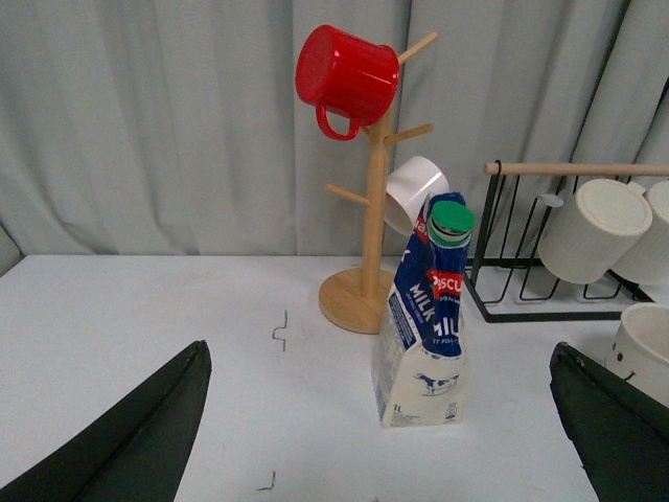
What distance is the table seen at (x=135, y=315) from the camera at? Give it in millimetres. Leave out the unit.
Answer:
510
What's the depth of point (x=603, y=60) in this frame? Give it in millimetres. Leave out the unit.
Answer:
471
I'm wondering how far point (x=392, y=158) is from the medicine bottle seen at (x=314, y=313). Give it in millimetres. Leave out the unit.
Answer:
Not in this picture
